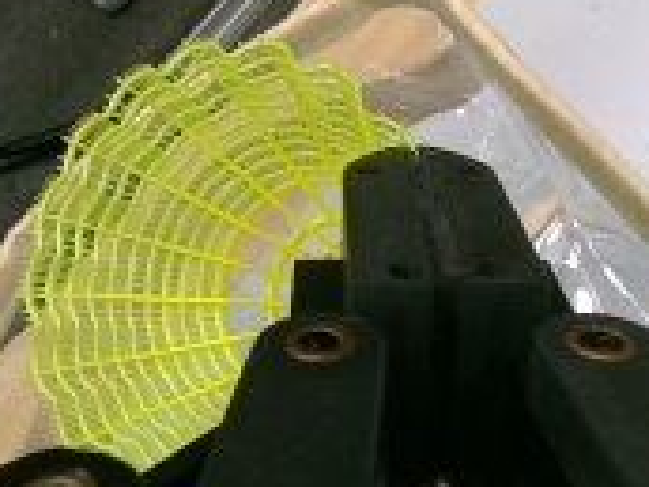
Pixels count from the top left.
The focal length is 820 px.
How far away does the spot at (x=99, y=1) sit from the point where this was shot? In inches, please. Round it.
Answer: 54
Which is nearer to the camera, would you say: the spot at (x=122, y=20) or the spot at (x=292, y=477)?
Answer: spot at (x=292, y=477)
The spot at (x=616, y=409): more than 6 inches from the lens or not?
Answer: no
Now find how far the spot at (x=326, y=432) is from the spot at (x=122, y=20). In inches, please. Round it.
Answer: 55
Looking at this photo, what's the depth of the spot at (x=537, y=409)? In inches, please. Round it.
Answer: 3
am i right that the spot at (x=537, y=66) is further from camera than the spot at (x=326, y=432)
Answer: yes
